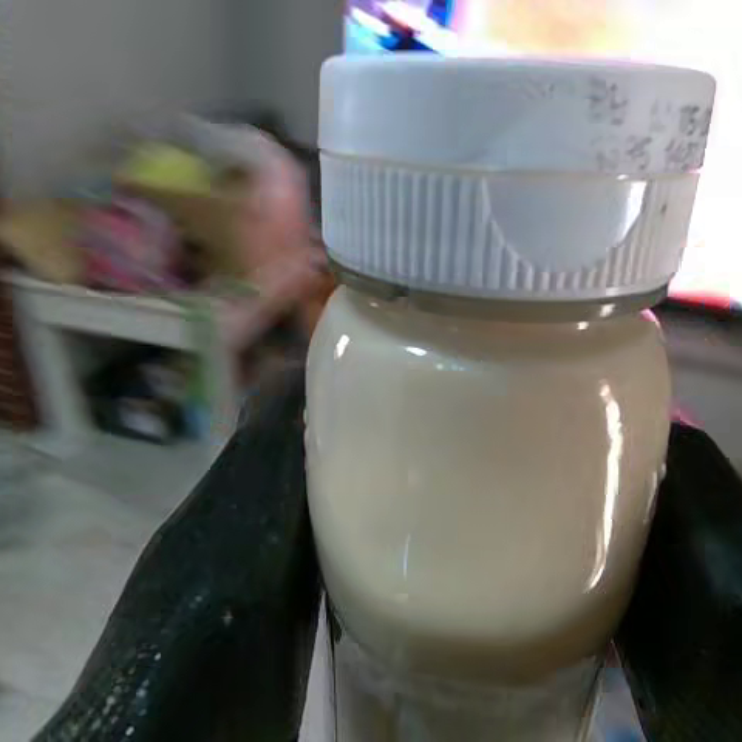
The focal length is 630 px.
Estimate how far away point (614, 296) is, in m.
0.059
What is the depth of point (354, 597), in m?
0.062
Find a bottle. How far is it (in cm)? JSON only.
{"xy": [509, 197], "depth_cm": 5.5}
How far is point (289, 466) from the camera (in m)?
0.065
